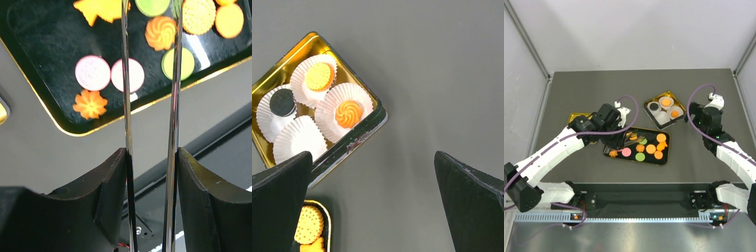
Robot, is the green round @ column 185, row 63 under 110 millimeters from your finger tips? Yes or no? No
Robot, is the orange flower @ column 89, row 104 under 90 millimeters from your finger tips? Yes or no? No
